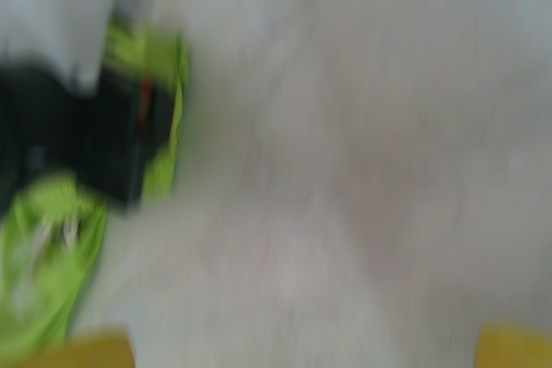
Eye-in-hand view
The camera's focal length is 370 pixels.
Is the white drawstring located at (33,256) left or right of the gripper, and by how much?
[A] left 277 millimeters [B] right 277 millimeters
A
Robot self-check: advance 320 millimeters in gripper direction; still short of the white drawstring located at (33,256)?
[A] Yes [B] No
B
